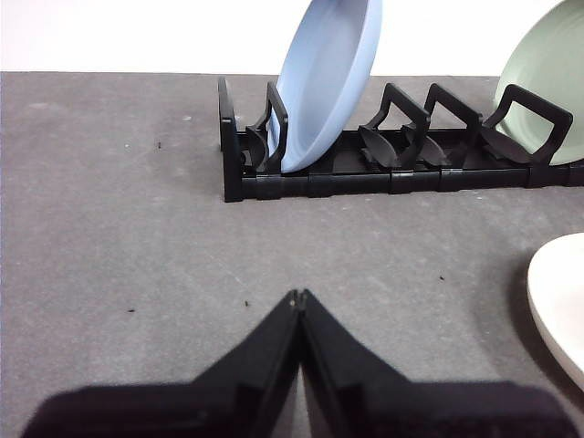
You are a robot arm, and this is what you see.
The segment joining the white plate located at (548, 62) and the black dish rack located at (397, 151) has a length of 21.7 cm.
